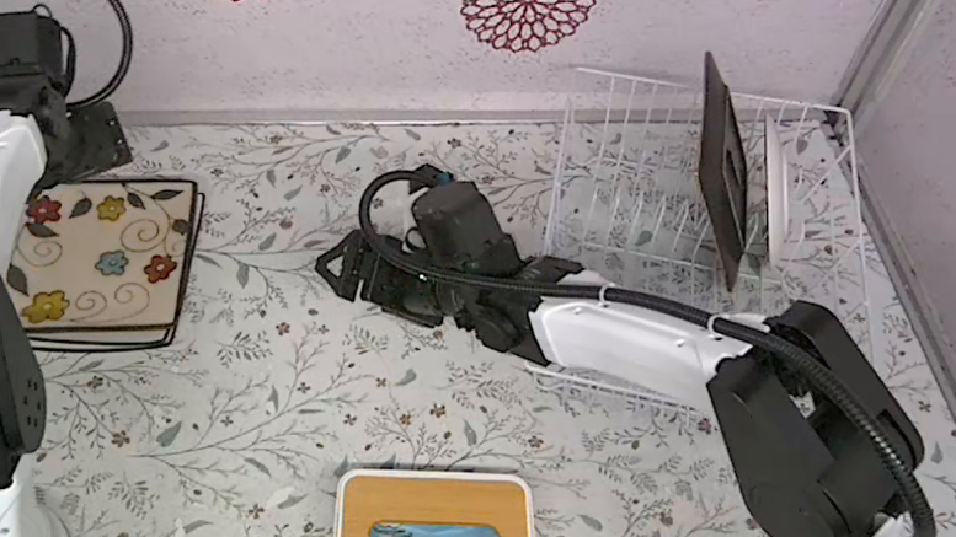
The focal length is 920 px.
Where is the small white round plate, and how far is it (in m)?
(778, 183), 0.985 m
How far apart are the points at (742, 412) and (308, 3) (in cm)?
78.3
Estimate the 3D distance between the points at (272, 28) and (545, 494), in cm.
64.9
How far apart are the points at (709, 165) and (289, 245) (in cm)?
48.2
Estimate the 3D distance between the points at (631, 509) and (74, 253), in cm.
66.7
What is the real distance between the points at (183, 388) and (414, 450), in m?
0.255
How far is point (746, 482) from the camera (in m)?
0.550
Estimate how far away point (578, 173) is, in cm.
118.0
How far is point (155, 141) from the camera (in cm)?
121.2
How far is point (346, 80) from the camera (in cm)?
123.8
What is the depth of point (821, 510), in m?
0.511
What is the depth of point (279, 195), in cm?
115.3
